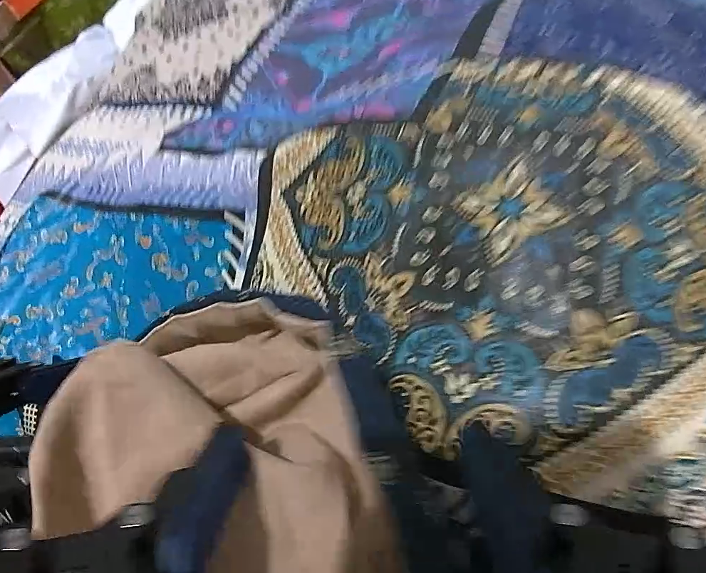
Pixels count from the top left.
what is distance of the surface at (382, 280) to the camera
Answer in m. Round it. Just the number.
0.16
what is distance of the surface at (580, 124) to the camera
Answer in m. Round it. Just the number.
0.14
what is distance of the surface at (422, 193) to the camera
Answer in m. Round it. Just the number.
0.16
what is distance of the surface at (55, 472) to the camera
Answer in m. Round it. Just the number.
0.10
